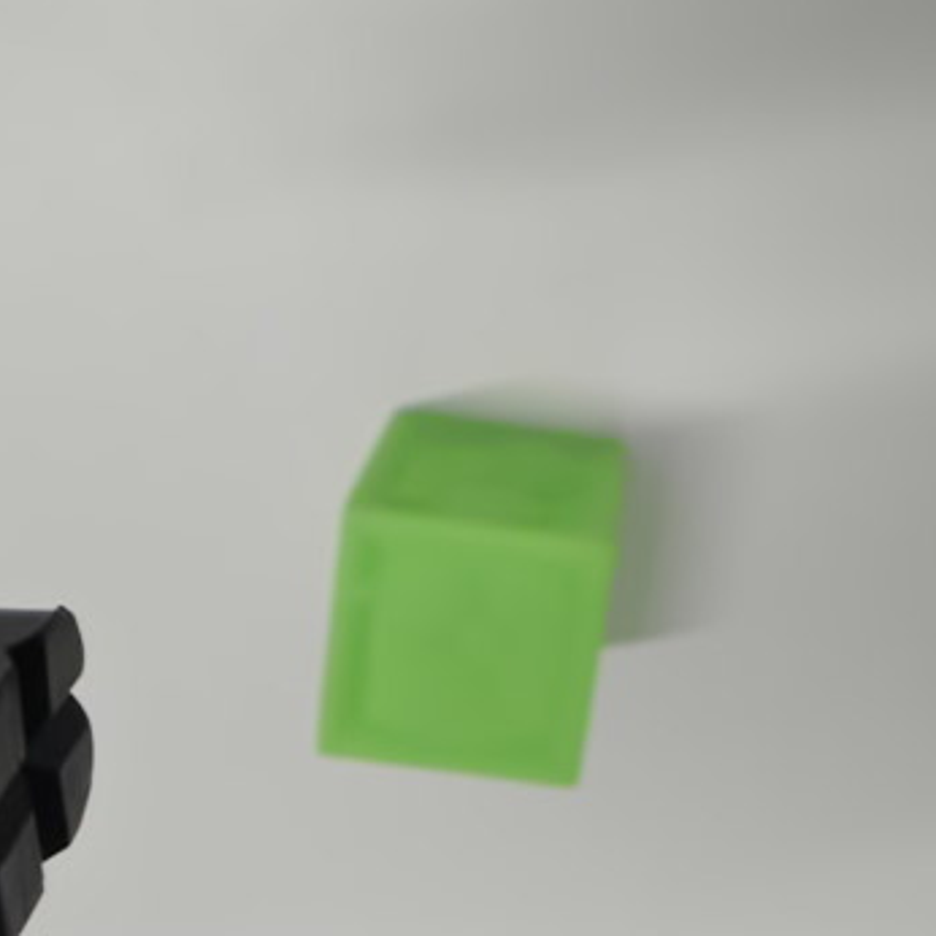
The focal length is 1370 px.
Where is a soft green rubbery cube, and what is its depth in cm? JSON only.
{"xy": [477, 569], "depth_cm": 24.5}
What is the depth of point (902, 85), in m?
0.281
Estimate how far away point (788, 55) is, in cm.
28.0
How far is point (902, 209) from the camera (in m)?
0.287
